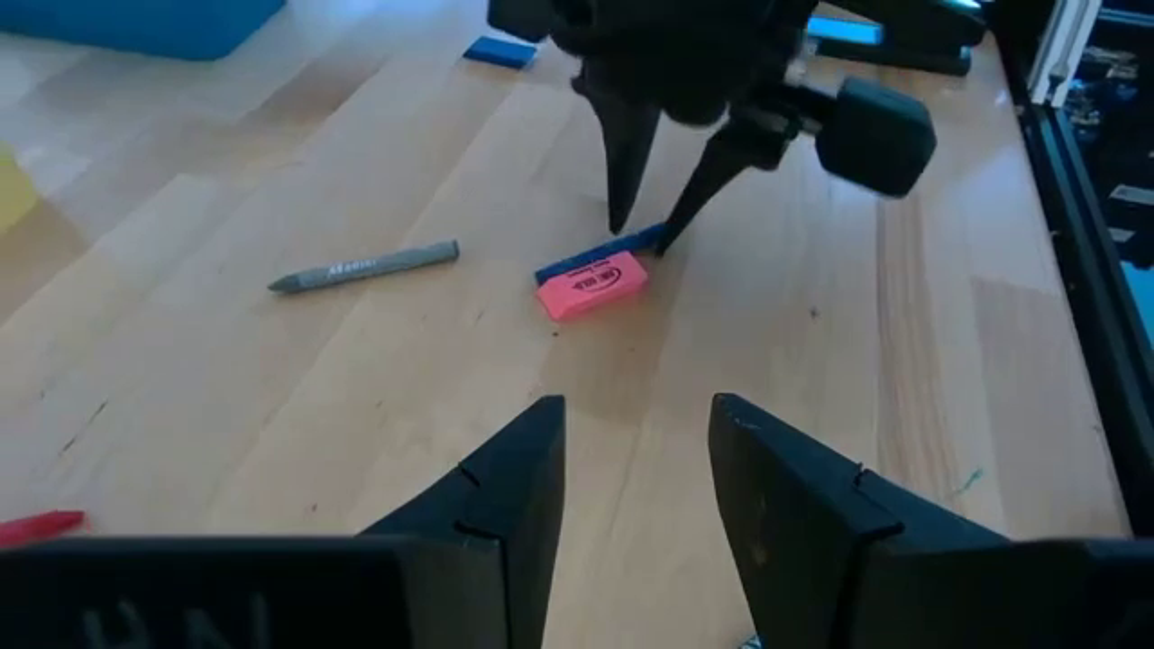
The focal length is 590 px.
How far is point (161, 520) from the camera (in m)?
0.209
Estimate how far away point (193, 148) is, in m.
0.341
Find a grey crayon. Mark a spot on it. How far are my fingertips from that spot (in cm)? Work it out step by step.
Where the fingertips would meet: pixel (636, 433), depth ≈ 11.0 cm
Grey crayon: pixel (361, 271), depth ≈ 28.2 cm
Ahead = object depth − fingertip depth = 28.2 − 11.0 = 17.2 cm
Right of the fingertips ≈ -11.7 cm
Down from the fingertips ≈ -4.8 cm
Straight-line distance = √(ahead² + right² + down²) = √(17.2² + (-11.7)² + (-4.8)²) = 21.3 cm
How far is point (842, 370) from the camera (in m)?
0.263
